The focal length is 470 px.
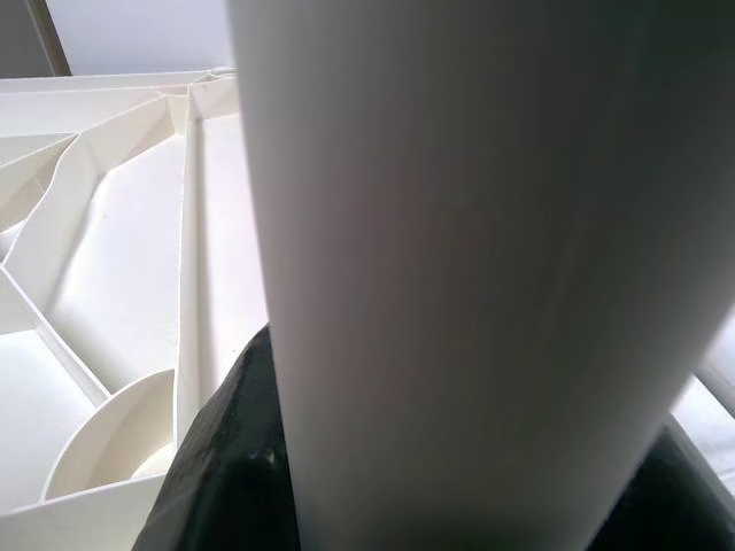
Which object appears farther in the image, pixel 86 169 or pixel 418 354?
pixel 86 169

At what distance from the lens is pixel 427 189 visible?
45 millimetres

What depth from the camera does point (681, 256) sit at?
0.157ft

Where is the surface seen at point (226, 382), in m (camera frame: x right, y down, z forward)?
(-0.021, 0.017, 0.069)

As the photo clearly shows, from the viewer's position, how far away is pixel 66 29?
18.83 inches

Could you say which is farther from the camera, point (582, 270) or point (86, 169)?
point (86, 169)

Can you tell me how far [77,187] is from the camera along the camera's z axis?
0.316 m

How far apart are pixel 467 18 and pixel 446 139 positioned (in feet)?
0.034

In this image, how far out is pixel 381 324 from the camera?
0.171ft

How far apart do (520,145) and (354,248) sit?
1.9cm

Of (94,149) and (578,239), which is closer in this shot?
(578,239)

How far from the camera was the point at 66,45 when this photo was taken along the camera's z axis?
1.594 feet

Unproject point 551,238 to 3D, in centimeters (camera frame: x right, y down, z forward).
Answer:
(1.9, -0.3, 4.7)

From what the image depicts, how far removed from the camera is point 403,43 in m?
0.043

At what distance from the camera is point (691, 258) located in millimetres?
48

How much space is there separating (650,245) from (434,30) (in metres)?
0.030

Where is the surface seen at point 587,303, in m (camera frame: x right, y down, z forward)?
(0.024, 0.004, 0.050)

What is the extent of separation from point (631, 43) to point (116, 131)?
0.417 metres

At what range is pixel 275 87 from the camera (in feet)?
0.160

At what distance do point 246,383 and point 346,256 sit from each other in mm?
27
